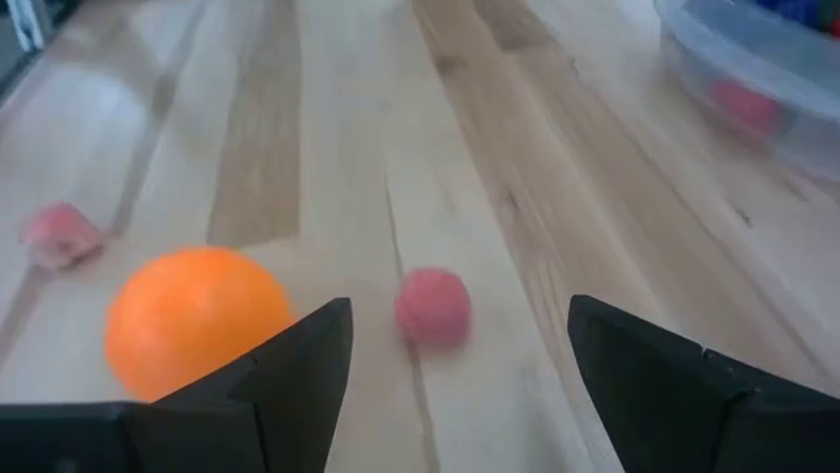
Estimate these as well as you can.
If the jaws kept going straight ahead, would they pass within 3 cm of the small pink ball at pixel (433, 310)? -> Yes.
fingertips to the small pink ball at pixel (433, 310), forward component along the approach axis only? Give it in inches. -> 0.9 in.
